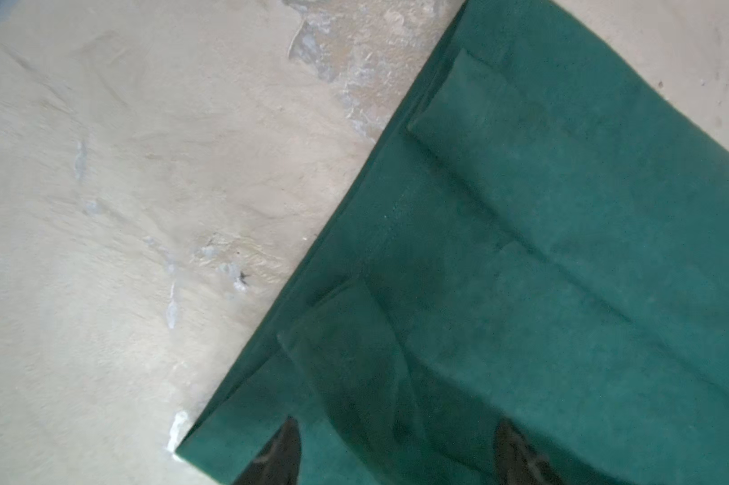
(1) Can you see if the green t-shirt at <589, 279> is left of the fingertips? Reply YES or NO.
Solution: NO
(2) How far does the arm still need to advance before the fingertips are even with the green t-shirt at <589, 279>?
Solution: 5.2 centimeters
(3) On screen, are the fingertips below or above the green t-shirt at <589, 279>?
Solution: below
